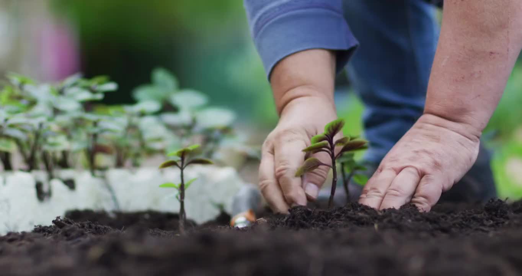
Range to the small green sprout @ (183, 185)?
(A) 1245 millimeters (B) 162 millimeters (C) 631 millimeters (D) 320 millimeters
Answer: (C)
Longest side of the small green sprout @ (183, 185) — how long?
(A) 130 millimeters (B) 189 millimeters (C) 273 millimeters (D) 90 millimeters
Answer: (D)
